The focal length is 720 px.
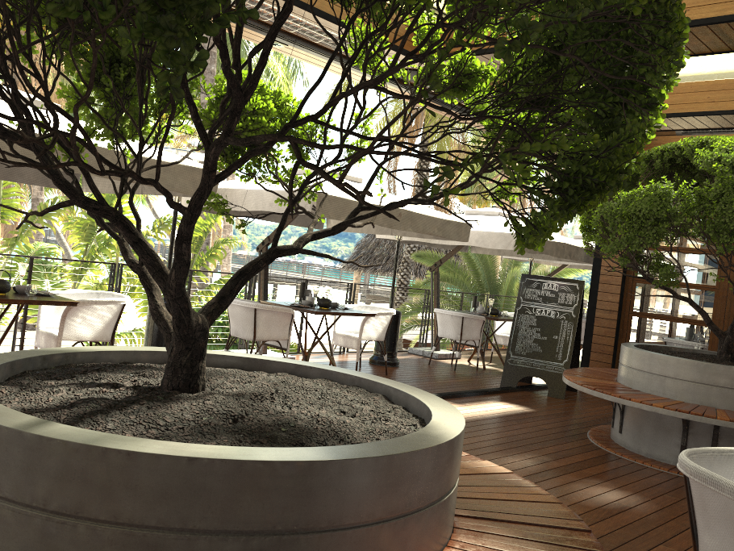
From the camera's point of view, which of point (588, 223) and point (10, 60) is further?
point (588, 223)

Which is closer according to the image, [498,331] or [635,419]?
[635,419]

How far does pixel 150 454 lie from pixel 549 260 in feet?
36.7

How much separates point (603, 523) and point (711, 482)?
193 centimetres

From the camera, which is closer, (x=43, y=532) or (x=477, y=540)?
(x=43, y=532)

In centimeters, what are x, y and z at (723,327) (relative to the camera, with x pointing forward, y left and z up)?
(874, -438, -63)

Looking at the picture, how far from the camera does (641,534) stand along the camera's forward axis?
13.0 feet

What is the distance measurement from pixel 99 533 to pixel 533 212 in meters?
1.26

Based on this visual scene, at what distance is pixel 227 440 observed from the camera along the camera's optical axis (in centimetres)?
183

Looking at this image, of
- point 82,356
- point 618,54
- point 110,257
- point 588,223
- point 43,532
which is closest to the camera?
point 43,532

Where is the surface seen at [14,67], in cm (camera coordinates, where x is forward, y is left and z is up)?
(263, 129, 76)

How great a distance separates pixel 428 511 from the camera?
193 centimetres

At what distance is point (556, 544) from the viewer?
2200 mm

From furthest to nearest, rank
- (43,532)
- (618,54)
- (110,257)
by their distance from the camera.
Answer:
(110,257), (618,54), (43,532)

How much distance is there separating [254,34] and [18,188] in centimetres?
835

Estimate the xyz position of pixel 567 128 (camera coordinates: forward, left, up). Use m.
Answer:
(2.34, -0.66, 0.48)

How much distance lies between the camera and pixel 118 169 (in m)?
1.58

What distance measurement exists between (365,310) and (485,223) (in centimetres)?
210

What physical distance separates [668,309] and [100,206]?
8.48 meters

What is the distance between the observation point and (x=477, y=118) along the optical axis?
201cm

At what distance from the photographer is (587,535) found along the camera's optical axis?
2.31 metres

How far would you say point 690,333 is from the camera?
29.6ft

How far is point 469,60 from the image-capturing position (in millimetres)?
3042
